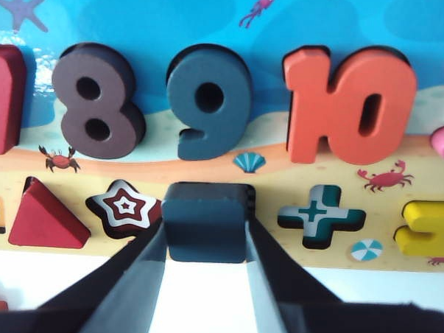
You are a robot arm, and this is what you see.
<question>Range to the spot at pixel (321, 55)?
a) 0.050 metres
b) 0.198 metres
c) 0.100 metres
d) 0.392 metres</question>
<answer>c</answer>
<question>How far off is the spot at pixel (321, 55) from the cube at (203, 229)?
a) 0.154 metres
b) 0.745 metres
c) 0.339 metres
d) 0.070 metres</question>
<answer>d</answer>
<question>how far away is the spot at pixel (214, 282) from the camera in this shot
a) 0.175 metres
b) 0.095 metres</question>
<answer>a</answer>
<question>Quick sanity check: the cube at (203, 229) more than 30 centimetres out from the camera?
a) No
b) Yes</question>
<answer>a</answer>
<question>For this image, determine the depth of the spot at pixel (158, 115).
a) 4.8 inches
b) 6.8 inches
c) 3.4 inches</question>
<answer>a</answer>
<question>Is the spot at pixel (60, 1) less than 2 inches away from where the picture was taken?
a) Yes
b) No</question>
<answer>b</answer>
